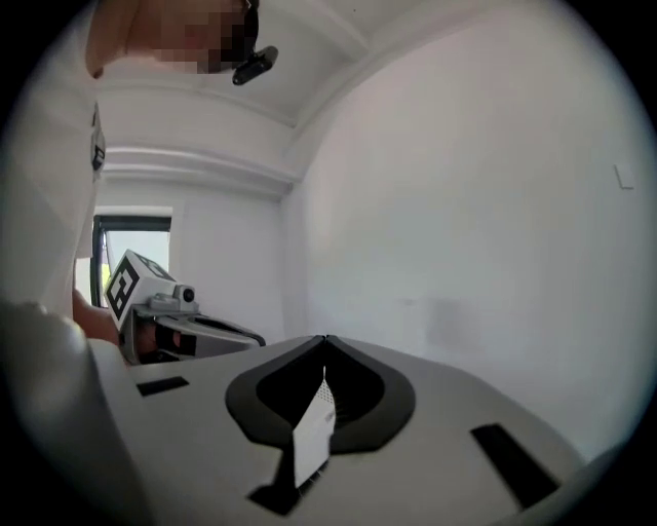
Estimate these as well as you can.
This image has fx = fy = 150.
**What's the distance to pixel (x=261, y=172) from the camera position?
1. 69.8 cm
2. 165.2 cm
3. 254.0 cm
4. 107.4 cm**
4. 107.4 cm

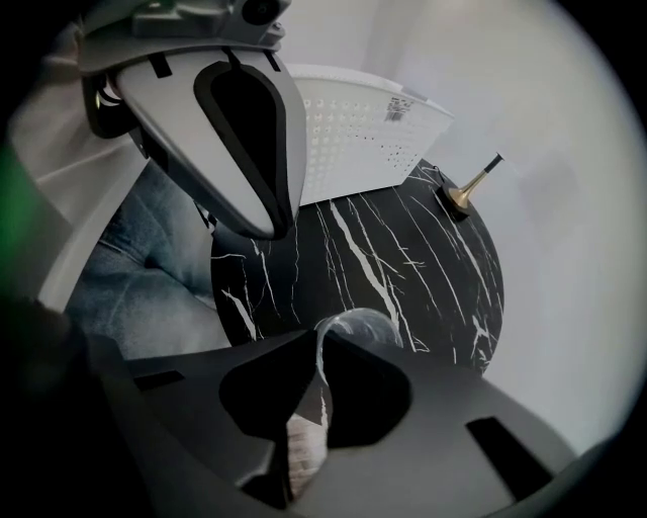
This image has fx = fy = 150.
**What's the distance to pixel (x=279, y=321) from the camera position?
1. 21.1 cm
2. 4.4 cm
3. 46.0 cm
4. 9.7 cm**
1. 21.1 cm

